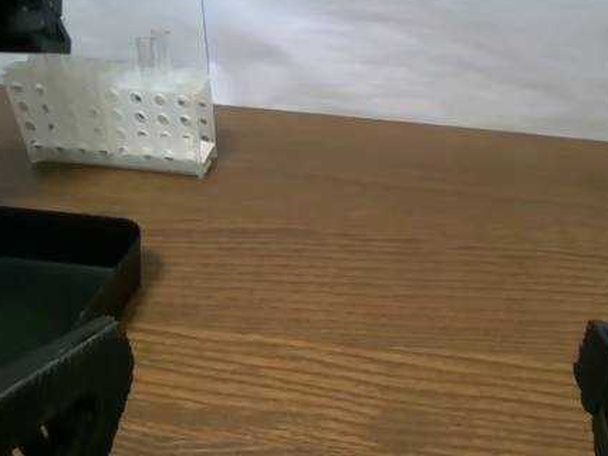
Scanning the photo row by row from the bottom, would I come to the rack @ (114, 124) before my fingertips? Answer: no
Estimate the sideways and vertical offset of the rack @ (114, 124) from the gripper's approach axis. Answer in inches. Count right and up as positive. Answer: [-9.3, -2.7]
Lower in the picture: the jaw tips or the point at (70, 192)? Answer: the jaw tips
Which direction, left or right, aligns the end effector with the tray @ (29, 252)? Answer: left
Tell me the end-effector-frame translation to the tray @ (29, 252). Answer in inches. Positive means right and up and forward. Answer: [-9.6, -4.7, 8.2]
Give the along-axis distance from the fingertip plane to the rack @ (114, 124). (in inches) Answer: 13.8
